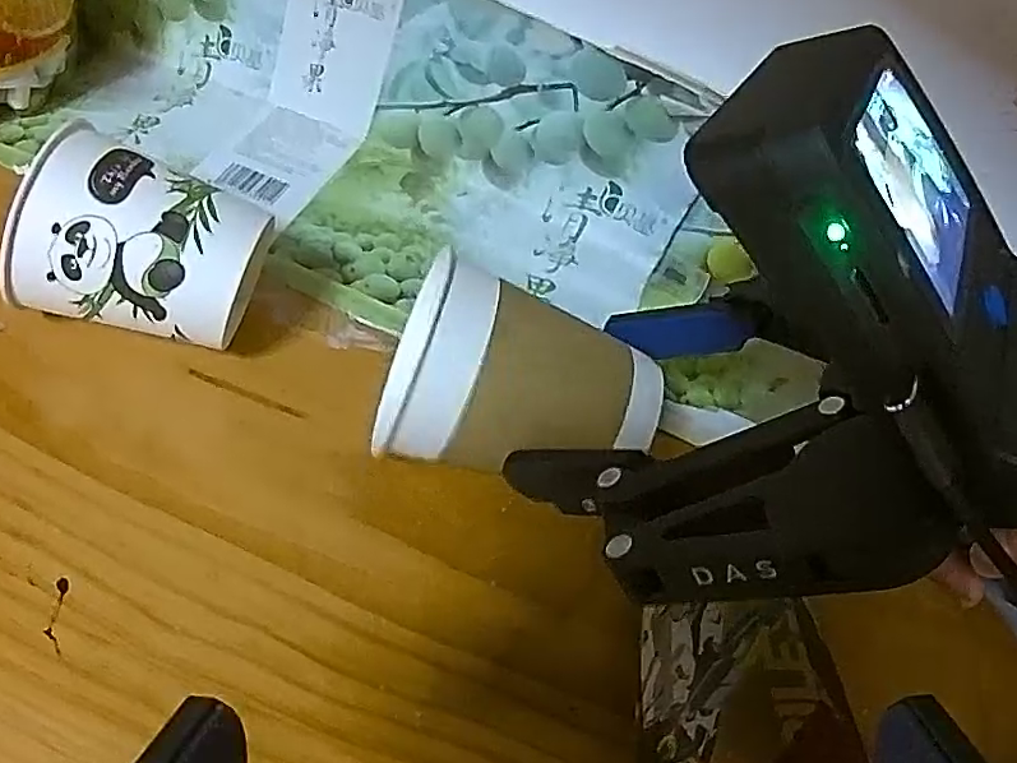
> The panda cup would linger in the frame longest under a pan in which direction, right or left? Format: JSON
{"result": "left"}
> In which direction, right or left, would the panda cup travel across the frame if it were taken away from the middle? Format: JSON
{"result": "left"}
